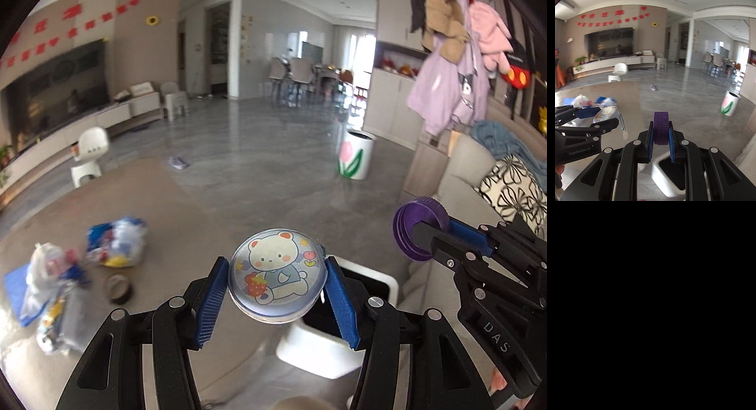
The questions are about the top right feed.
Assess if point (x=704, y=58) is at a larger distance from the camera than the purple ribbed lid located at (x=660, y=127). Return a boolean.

true

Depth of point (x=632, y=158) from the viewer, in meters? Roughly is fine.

roughly 0.06 m

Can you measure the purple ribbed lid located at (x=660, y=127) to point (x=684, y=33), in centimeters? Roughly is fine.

roughly 491 cm

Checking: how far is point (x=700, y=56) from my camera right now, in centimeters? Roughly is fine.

roughly 341 cm

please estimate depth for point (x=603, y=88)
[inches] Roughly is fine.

roughly 25 in

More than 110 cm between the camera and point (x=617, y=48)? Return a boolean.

true

